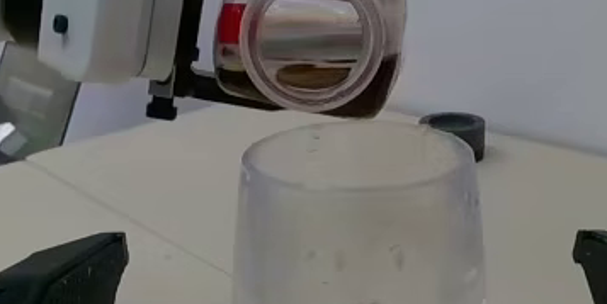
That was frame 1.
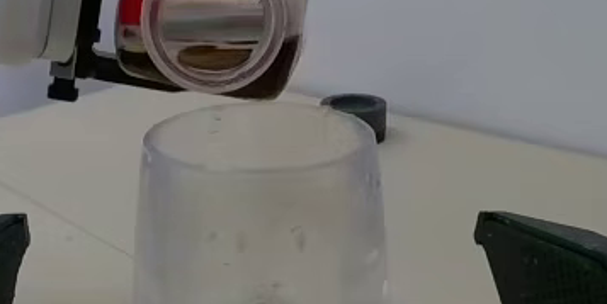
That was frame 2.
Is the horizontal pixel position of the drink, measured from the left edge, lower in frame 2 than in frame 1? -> Yes.
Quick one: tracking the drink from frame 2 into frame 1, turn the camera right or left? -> Right.
